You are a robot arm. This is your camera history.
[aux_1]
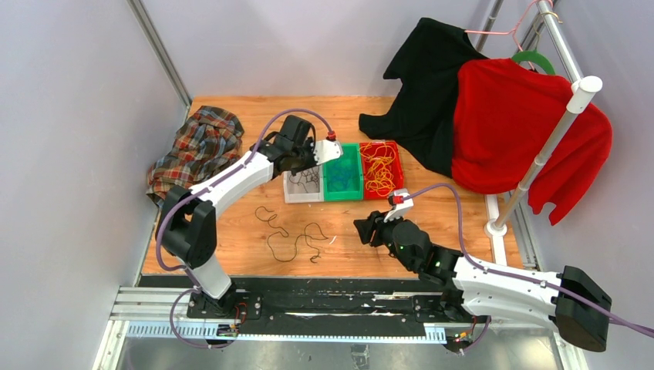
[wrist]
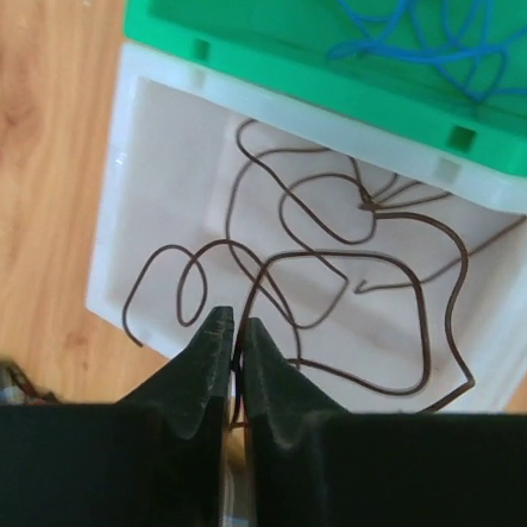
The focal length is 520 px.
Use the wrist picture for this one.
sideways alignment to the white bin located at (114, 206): left by 2.1 inches
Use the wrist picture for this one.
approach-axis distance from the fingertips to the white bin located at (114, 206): 2.8 inches
